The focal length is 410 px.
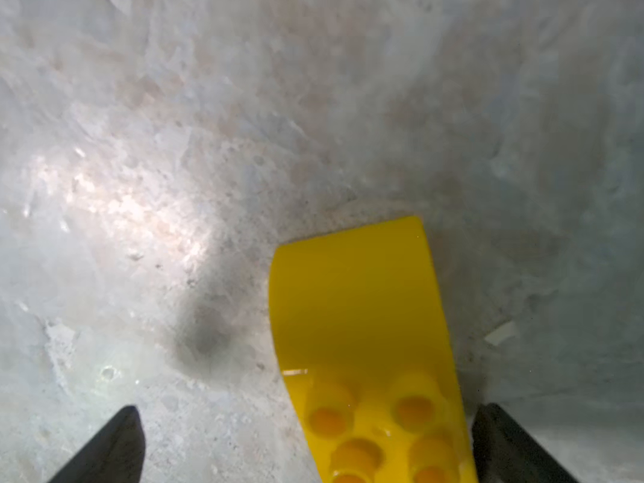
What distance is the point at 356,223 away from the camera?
3.43 inches

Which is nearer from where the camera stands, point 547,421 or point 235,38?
point 235,38

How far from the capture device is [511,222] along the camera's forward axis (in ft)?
0.277

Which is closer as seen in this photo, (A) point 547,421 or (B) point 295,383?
(B) point 295,383

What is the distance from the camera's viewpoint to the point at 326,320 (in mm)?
80

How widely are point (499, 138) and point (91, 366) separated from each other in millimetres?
115

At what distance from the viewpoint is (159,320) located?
10.4 cm

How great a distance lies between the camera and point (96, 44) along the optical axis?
7.5cm

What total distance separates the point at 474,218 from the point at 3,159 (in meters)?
0.105

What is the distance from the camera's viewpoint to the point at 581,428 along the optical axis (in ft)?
0.347

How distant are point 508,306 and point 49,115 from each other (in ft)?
0.350

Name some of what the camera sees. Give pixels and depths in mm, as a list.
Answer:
- yellow round-topped brick (367, 357): 78 mm

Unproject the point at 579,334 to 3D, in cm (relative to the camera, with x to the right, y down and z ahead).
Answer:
(5.6, 1.8, 9.4)

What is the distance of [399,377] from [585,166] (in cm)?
5.0

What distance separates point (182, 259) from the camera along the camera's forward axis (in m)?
0.095

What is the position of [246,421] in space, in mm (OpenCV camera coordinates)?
(-21, 46, 116)

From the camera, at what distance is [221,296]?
9.9 cm
